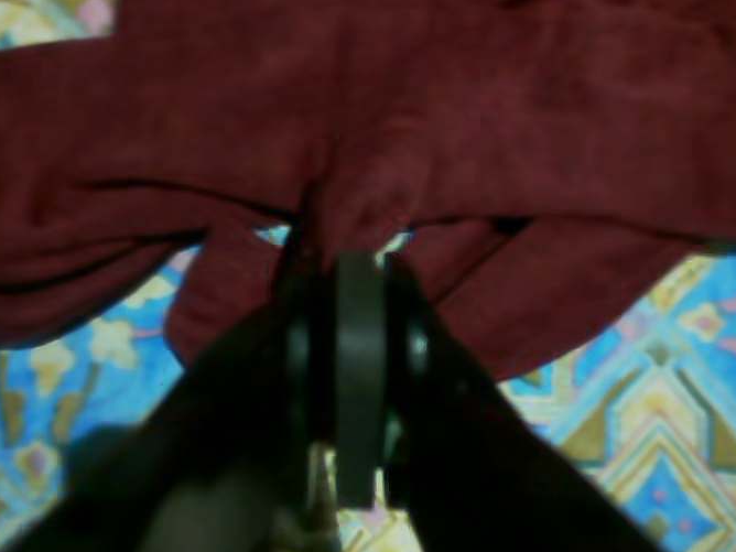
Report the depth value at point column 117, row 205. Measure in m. 0.16 meters
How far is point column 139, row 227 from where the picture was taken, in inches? 6 inches
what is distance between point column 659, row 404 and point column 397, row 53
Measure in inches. 5 inches
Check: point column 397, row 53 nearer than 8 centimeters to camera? no
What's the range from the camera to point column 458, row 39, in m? 0.19 meters
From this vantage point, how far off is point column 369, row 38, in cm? 18 centimeters
